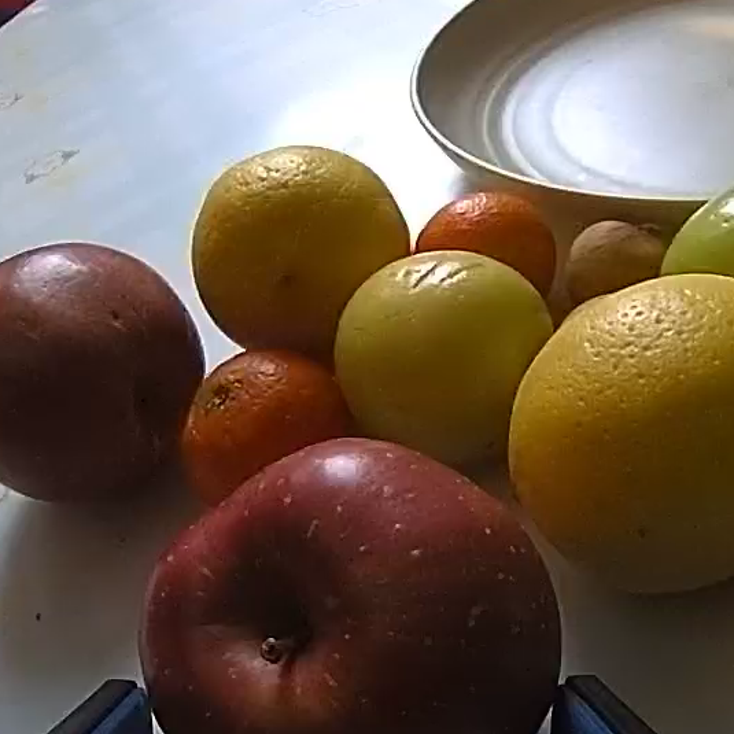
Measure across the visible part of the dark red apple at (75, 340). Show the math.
True span ≈ 6.3 cm
Edge pixels: (28, 496), (105, 245)
Apparent span = √((105 − 28)² + (496 − 245)²) = 263 px
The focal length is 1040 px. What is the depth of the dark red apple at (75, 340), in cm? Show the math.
Depth = focal length × true span / apparent span = 1040 × 6.3 / 263 = 24.9 cm
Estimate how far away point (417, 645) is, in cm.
11.9
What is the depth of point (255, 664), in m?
0.13
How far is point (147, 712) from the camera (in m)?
0.12
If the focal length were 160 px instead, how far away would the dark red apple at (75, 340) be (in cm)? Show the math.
Depth = focal length × true span / apparent span = 160 × 6.3 / 263 = 3.8 cm
